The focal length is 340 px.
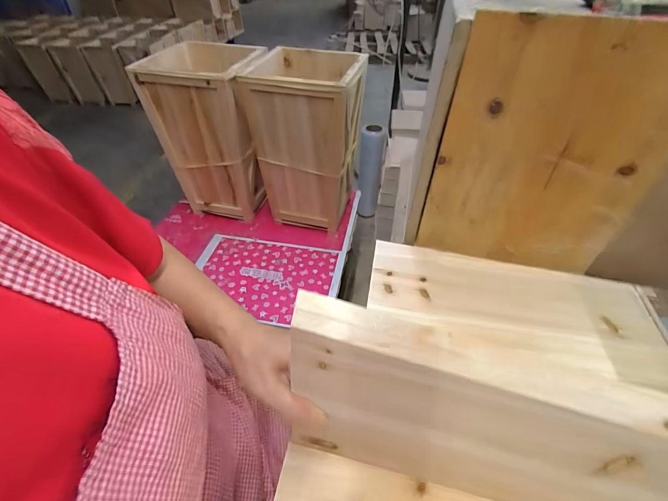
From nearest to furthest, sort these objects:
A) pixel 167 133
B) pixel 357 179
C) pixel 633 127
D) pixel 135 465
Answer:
pixel 135 465, pixel 633 127, pixel 167 133, pixel 357 179

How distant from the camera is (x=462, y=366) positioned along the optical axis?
218 millimetres

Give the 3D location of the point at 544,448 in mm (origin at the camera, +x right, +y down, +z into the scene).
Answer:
(157, 149, 252)

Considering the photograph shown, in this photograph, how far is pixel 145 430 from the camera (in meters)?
0.213

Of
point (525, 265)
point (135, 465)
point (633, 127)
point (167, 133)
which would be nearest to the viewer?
point (135, 465)

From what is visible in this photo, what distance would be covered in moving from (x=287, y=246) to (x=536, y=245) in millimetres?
658

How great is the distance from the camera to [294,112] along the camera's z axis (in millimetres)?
787

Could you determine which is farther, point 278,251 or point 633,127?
point 278,251

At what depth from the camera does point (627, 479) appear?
0.827 feet

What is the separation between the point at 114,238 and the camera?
0.939 feet

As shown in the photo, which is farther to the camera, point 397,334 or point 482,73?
point 482,73

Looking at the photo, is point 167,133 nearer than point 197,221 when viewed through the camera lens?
Yes

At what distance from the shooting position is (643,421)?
20.7 centimetres

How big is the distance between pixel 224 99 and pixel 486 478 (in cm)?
83.3

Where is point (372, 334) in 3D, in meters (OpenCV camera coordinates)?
(0.025, 0.056, 0.223)

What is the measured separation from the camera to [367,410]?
0.934ft

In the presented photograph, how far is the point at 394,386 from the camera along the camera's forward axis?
249 millimetres

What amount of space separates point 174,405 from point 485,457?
256mm

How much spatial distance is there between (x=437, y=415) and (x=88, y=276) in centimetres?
27.0

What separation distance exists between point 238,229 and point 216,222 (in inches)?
3.46

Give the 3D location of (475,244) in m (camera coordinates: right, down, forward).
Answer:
(0.244, -0.011, 0.578)

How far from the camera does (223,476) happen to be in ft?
1.248

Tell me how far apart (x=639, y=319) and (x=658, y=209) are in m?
0.158
